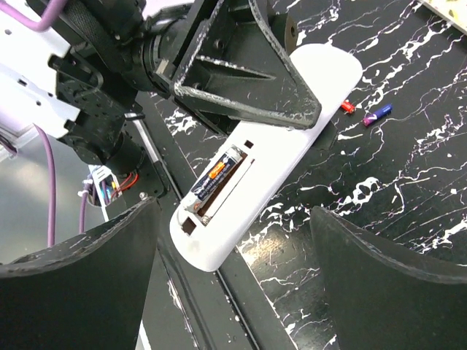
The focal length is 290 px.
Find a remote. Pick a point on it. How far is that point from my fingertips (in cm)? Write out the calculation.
Where the fingertips would meet: at (232, 215), depth ~ 14.9 cm
Remote: at (284, 152), depth ~ 14.7 cm
Forward = object depth - fingertip depth = 14.7 - 14.9 = -0.2 cm
Right of the fingertips ~ 2.7 cm
Down from the fingertips ~ -3.2 cm
Total distance = sqrt(forward**2 + right**2 + down**2) = sqrt((-0.2)**2 + 2.7**2 + (-3.2)**2) = 4.2 cm
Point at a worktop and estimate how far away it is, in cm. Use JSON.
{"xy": [408, 168], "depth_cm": 36.3}
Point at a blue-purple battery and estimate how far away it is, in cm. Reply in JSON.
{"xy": [378, 114], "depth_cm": 40.0}
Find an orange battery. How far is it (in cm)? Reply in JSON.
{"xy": [217, 170], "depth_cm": 15.9}
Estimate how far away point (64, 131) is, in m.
0.370
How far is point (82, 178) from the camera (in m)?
0.544
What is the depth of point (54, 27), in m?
0.222
